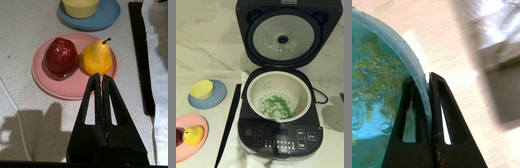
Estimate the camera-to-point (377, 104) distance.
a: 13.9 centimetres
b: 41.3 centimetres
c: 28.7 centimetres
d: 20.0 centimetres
a: 13.9 centimetres
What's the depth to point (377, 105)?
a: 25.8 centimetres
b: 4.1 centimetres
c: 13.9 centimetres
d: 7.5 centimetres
c: 13.9 centimetres
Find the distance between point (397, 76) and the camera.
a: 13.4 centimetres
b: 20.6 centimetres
a: 13.4 centimetres
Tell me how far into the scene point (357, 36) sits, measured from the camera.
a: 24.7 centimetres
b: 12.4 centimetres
b: 12.4 centimetres
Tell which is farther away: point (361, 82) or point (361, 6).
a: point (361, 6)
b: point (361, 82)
a: point (361, 6)
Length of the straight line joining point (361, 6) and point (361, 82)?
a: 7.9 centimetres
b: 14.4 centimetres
b: 14.4 centimetres
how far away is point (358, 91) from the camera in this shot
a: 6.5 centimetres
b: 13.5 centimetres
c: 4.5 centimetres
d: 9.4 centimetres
b: 13.5 centimetres
